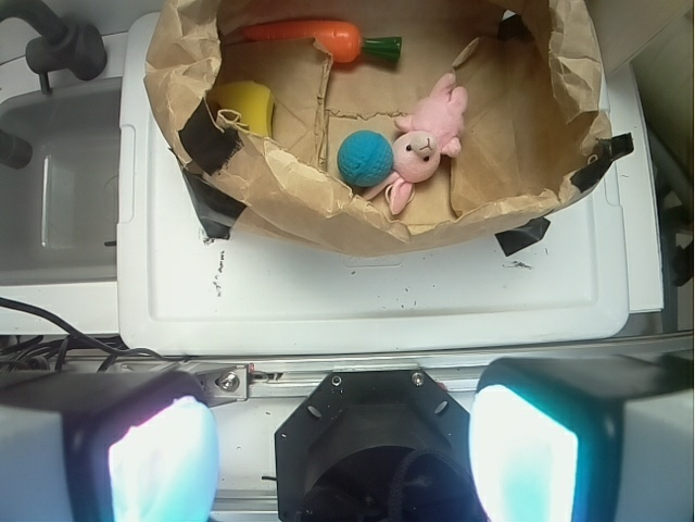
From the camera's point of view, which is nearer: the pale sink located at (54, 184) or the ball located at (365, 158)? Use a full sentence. Checking the pale sink located at (54, 184) against the ball located at (365, 158), the one with less depth is the ball.
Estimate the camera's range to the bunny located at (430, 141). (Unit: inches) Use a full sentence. The estimated depth of the bunny located at (430, 141) from the camera is 9.8 in.
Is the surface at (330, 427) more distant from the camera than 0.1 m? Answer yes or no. Yes.
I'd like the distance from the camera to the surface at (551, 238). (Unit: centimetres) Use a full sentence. From where the picture was taken, the surface at (551, 238) is about 27.8 cm away.
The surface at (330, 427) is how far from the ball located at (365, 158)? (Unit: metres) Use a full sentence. distance from the ball located at (365, 158) to the surface at (330, 427) is roughly 0.189 m
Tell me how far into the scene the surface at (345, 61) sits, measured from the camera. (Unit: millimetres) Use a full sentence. The estimated depth of the surface at (345, 61) from the camera is 278 mm.
